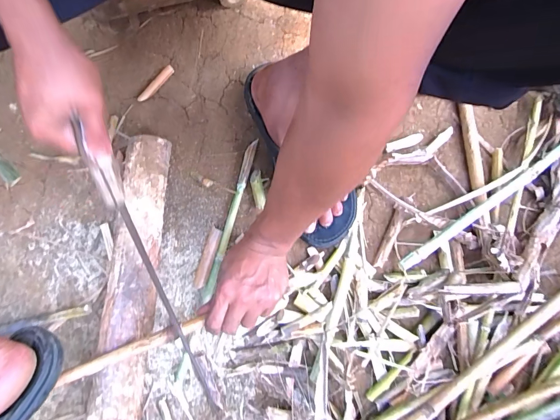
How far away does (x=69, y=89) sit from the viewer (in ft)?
0.894

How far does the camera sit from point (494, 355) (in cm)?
48.4

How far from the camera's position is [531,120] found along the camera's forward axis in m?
0.574

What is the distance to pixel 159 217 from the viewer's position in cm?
46.9

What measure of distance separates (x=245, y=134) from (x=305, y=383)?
14.24 inches

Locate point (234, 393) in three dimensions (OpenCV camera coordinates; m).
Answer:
(-0.063, 0.247, 0.489)

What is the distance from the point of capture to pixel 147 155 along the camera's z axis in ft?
1.531

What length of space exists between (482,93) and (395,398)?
0.408 meters

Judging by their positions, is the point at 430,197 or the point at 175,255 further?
the point at 430,197

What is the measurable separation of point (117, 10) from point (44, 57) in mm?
288

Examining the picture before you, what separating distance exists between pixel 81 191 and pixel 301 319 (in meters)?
0.373

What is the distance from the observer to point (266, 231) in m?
0.398

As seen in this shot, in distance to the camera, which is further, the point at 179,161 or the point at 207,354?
the point at 179,161

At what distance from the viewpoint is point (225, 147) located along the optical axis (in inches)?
21.28

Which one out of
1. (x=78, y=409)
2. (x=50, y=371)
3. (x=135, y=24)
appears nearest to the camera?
(x=50, y=371)

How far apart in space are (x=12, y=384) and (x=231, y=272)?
0.832 ft

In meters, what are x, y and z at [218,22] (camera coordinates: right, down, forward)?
(-0.103, -0.312, 0.564)

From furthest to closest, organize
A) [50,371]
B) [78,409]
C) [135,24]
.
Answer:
1. [135,24]
2. [78,409]
3. [50,371]

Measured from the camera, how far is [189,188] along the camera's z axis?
52.7 centimetres

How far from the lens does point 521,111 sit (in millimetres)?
593

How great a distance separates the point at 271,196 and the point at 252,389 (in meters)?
0.281

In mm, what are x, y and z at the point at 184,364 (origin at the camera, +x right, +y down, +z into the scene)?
(-131, 209, 485)

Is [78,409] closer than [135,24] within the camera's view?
Yes
